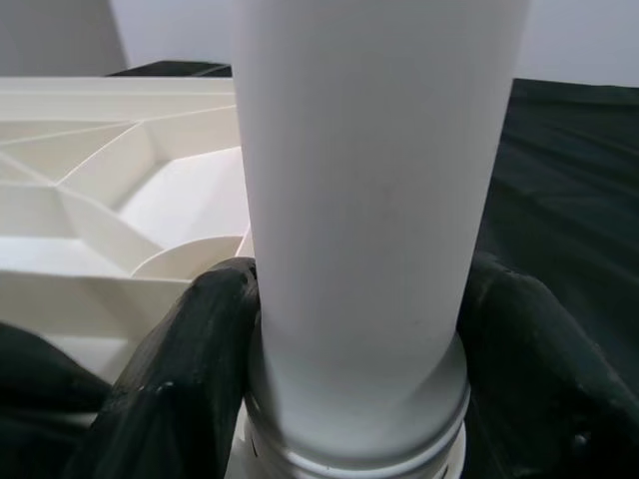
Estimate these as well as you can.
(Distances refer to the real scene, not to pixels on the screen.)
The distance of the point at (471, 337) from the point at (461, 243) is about 2.3 centimetres.
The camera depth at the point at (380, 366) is 6.6 centimetres.
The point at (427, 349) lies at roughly 6.9 centimetres from the camera.
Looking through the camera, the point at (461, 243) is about 6.1 centimetres away.
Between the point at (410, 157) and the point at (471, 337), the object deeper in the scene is the point at (471, 337).
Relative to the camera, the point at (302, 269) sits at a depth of 6.0 centimetres.
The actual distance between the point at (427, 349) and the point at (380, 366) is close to 0.9 centimetres.
